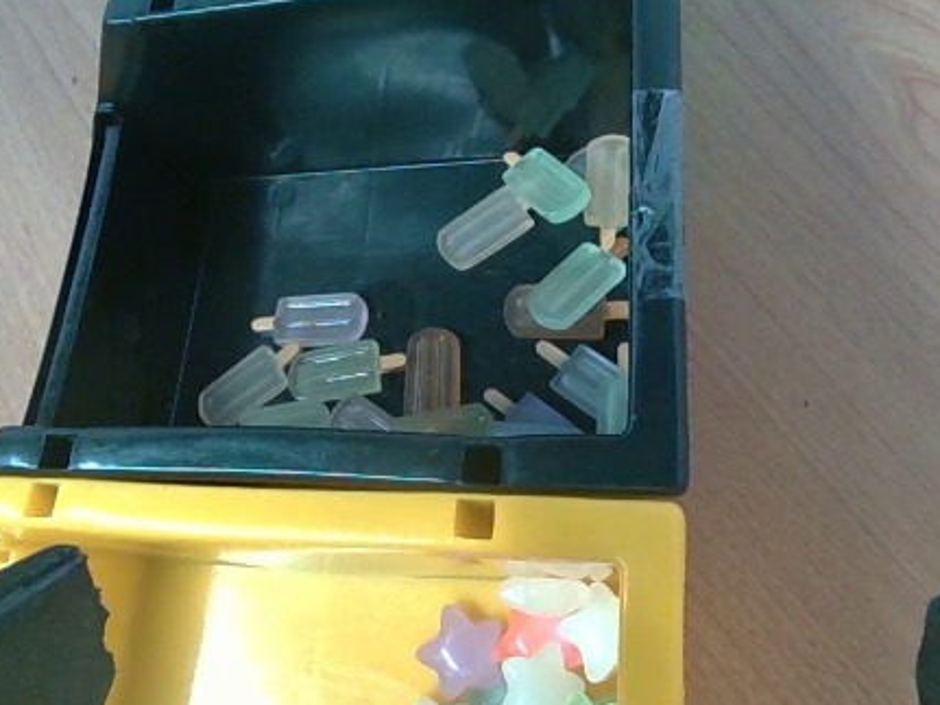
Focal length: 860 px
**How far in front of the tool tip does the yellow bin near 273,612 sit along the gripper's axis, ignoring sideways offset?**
Something like 9.7 centimetres.

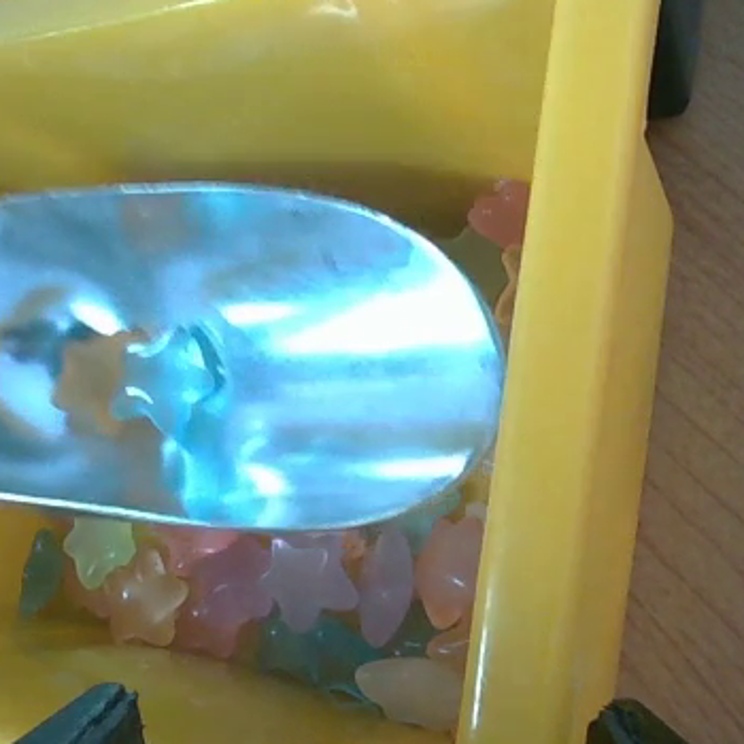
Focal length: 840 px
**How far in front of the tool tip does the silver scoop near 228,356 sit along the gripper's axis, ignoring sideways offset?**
Something like 6.6 centimetres.

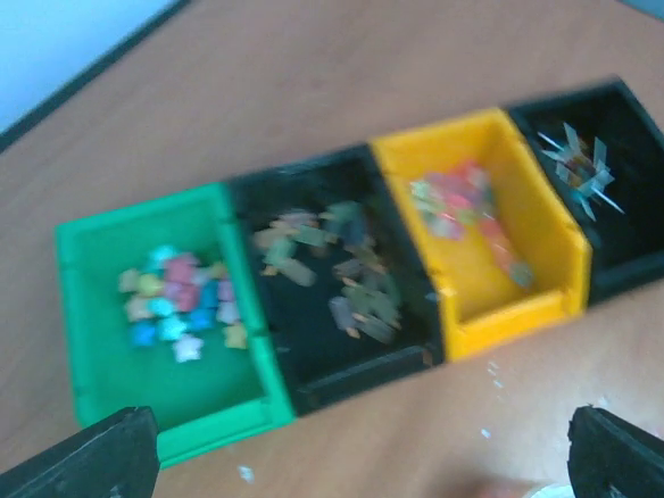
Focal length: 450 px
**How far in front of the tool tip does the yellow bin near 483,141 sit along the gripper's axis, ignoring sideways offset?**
Something like 33.6 centimetres.

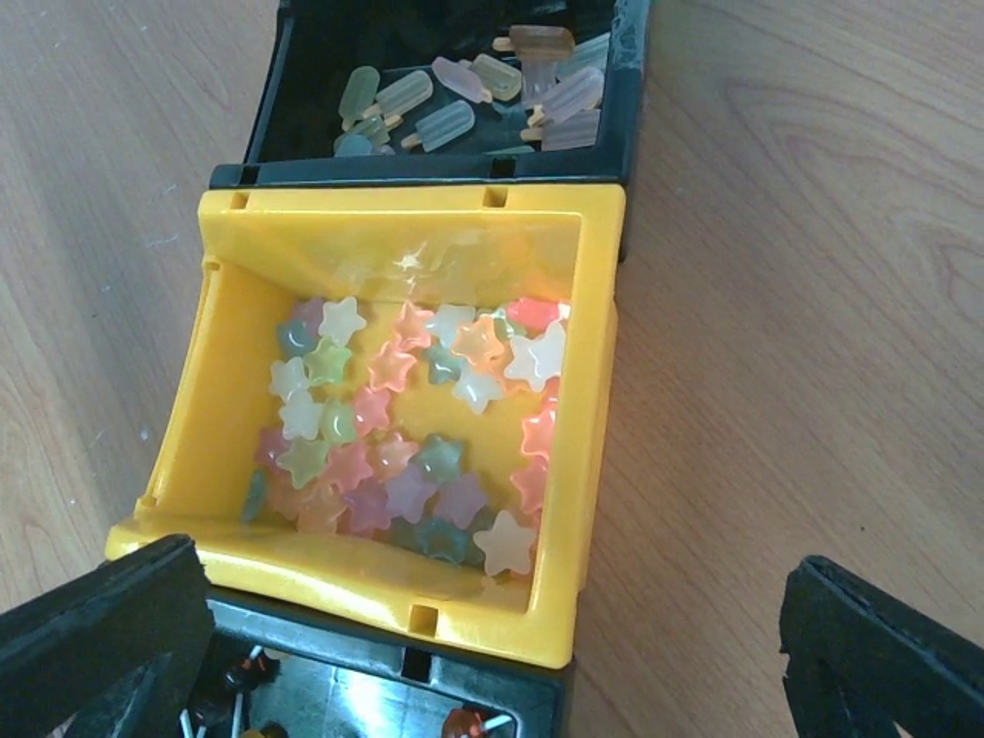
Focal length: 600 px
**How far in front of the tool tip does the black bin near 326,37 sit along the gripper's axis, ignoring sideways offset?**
Something like 24.1 centimetres.

